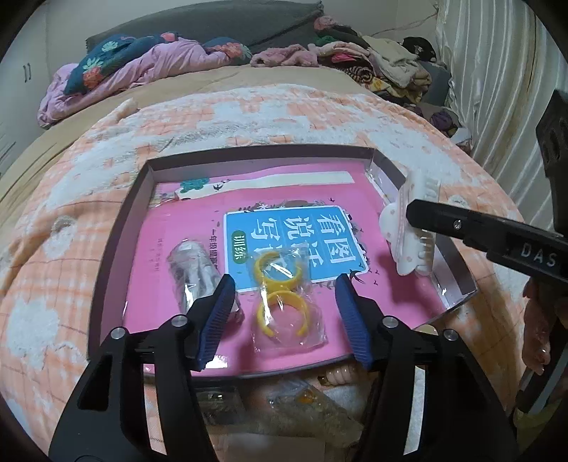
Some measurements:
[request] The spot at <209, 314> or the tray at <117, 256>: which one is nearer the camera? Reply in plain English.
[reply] Between the spot at <209, 314> and the tray at <117, 256>, the one more in the foreground is the spot at <209, 314>.
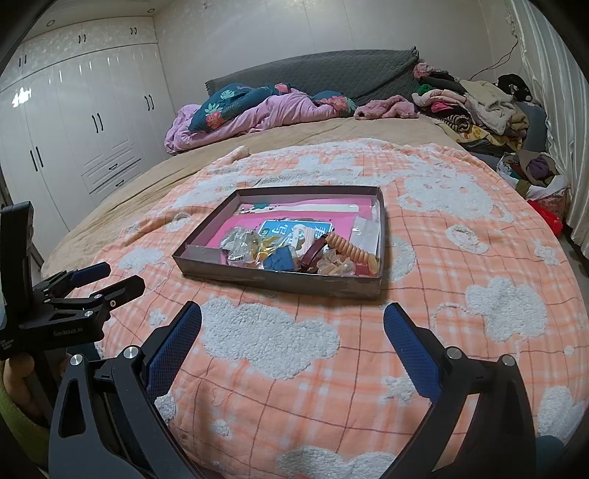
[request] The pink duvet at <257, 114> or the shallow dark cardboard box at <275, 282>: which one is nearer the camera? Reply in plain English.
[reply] Between the pink duvet at <257, 114> and the shallow dark cardboard box at <275, 282>, the one more in the foreground is the shallow dark cardboard box.
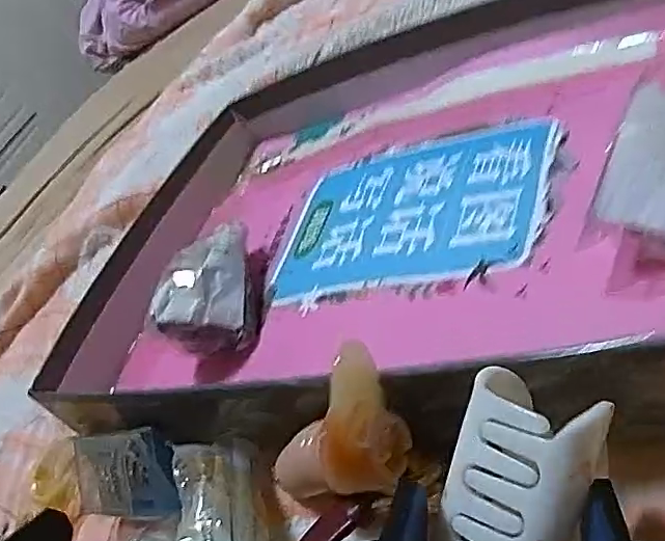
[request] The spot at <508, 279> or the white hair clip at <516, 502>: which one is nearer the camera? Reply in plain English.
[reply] Between the spot at <508, 279> and the white hair clip at <516, 502>, the one more in the foreground is the white hair clip at <516, 502>.
